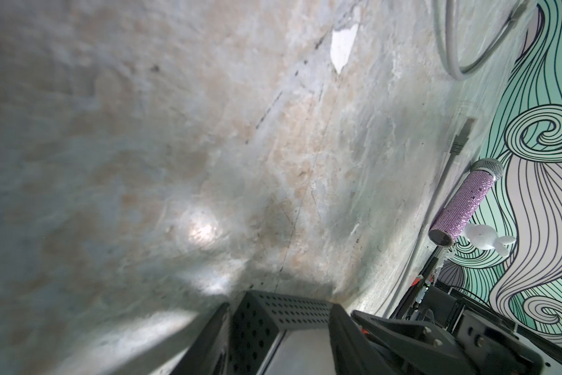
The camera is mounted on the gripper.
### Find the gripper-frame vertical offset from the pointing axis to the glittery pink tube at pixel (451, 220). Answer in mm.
The gripper should go 110 mm down.

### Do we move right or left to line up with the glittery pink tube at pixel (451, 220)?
Confirmed: right.

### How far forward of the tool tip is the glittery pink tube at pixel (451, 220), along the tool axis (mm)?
About 230 mm, forward only.

